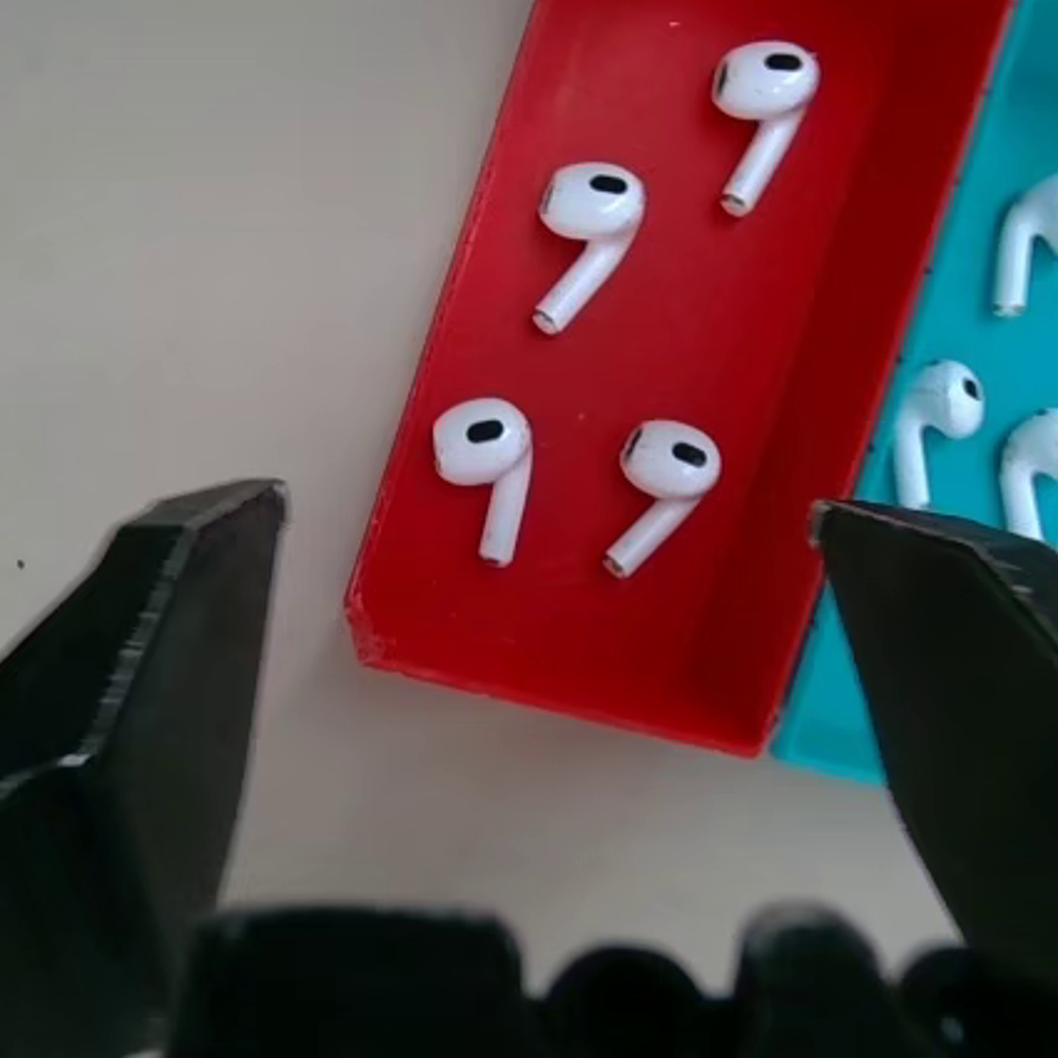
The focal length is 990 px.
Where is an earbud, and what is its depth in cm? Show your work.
Position in the image: (481, 436)
Endpoints: (449, 482), (529, 482)
Span in pixels = 529 - 449 = 80 px
Actual span ≈ 1.5 cm
Distance from the camera = focal length × actual span / span in pixels = 990 × 1.5 / 80 = 18.6 cm
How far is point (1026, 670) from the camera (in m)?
0.07
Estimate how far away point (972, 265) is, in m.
0.21
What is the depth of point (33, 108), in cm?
16.7
